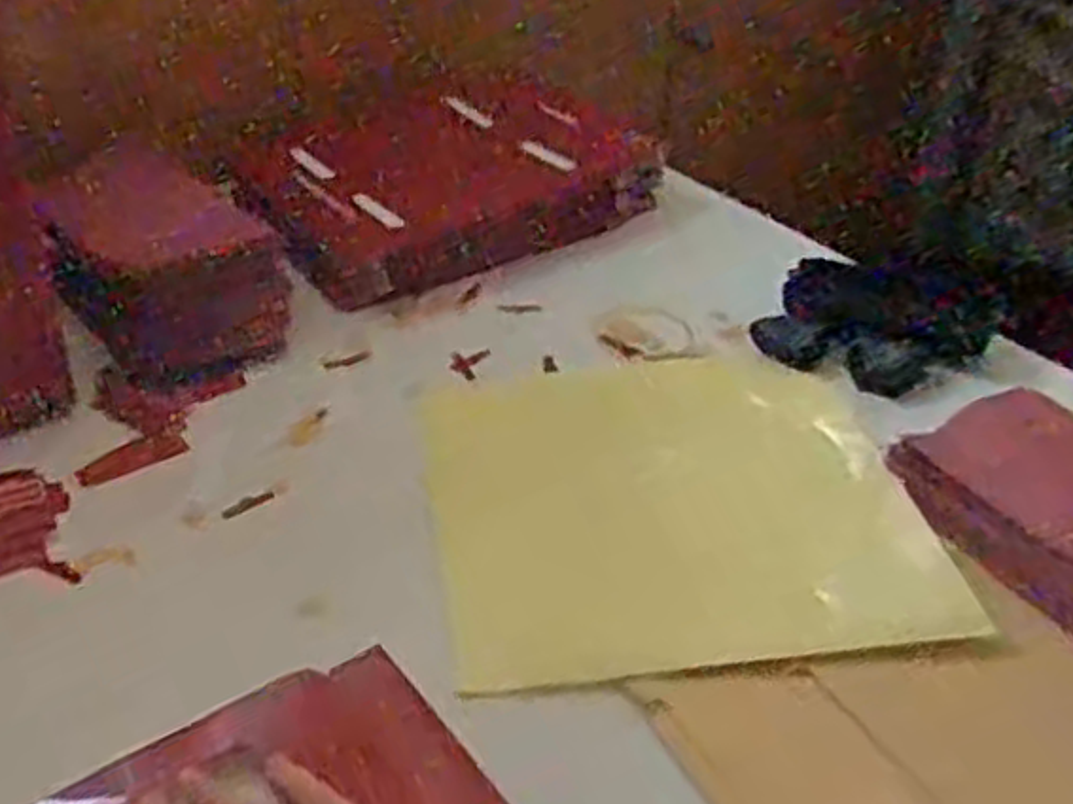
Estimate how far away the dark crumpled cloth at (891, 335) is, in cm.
67.8
